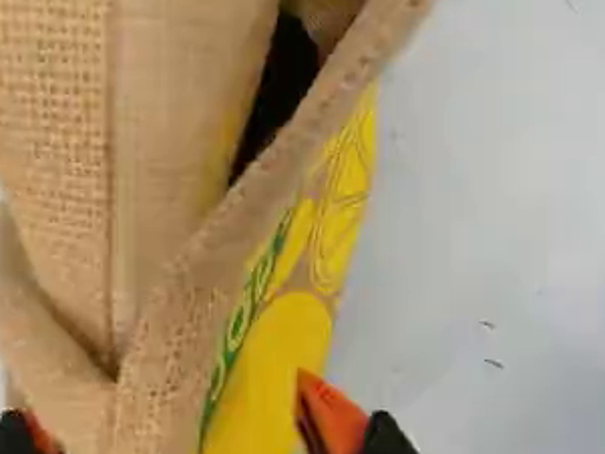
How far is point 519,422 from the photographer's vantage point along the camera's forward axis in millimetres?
429

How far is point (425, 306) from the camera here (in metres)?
0.39

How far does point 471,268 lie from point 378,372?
0.338 feet

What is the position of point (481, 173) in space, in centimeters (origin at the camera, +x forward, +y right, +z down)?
(37.5, 11.9, -3.4)

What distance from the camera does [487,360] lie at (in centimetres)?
41.0

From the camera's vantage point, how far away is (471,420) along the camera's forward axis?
41.8cm

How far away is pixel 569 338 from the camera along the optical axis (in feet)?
1.38

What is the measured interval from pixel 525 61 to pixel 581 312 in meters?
0.19

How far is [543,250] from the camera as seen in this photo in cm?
40.0

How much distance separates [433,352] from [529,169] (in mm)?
146

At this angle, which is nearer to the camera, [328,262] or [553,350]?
[328,262]

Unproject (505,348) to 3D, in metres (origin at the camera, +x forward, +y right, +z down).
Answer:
(0.411, 0.157, 0.098)

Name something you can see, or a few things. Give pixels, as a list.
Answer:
- tan-and-yellow woven bag (248,450)

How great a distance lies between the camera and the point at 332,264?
28.5cm

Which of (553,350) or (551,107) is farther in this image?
(553,350)

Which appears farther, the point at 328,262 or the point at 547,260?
the point at 547,260

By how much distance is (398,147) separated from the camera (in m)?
0.36

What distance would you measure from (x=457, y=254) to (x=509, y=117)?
0.312 feet
